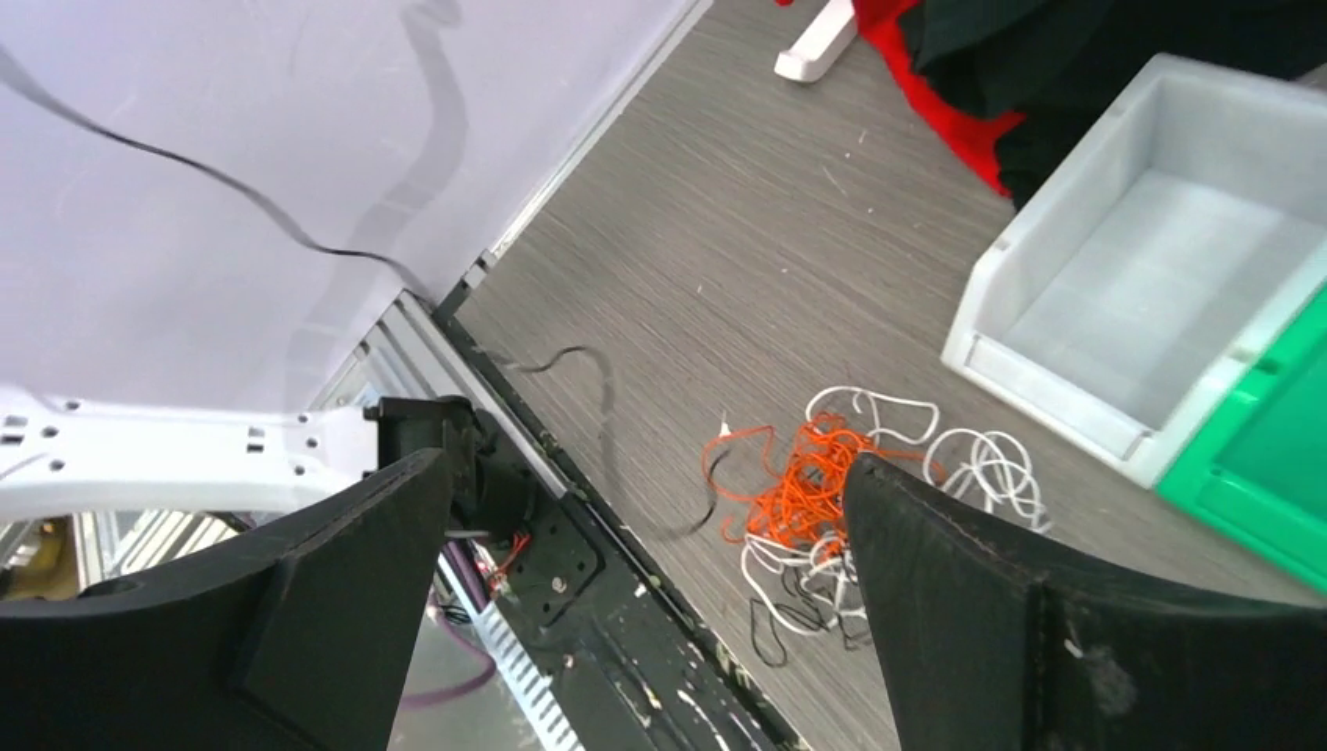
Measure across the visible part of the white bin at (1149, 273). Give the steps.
True size: about 12.4 cm
Edges: (1062, 167), (1270, 342)
Apparent size = sqrt((1270 - 1062)^2 + (342 - 167)^2) = 272 px
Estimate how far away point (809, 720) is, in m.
0.386
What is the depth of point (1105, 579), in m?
0.077
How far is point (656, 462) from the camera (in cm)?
49.9
